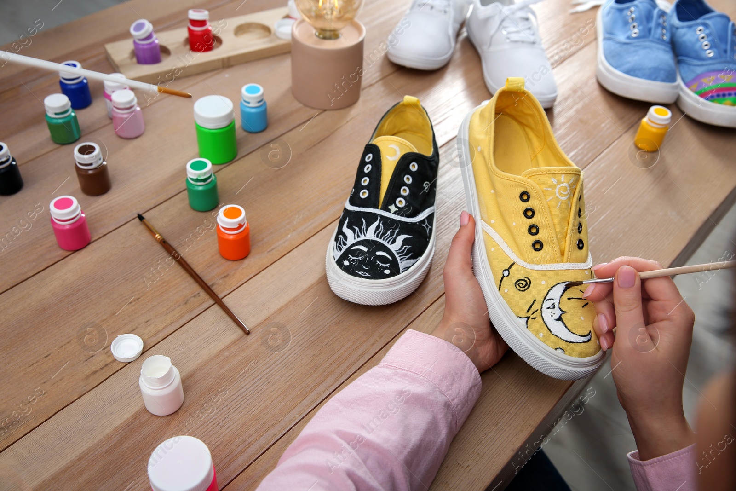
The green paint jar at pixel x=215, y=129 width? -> Probably around 4 centimeters.
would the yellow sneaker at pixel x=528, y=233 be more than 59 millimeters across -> Yes
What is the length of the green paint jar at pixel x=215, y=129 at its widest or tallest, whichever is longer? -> Maybe 7 centimeters.
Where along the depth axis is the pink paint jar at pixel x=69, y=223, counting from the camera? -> Around 64 centimeters.
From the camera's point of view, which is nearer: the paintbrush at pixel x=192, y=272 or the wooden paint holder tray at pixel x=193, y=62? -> It looks like the paintbrush is nearer.
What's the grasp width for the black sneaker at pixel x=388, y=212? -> Probably around 8 centimeters.
